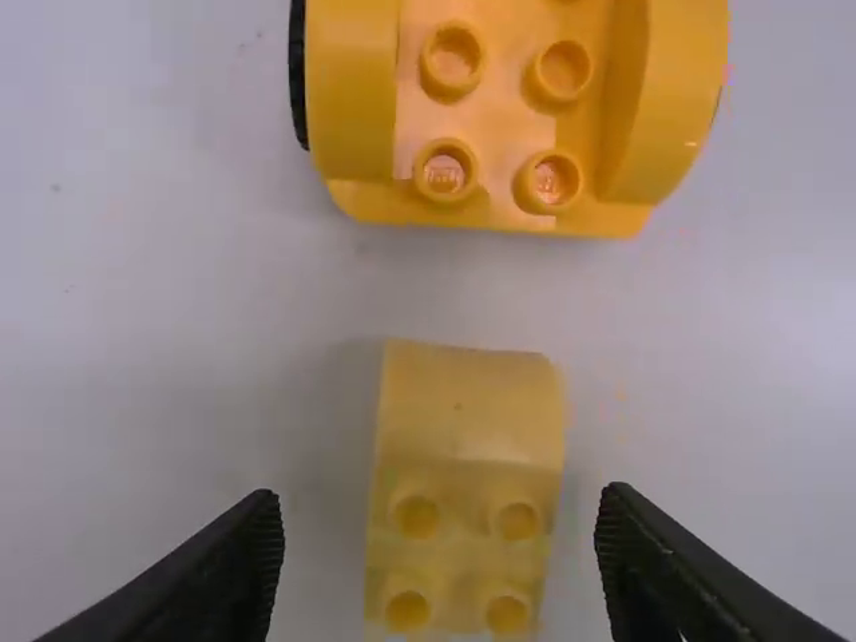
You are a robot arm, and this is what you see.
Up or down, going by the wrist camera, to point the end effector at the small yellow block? up
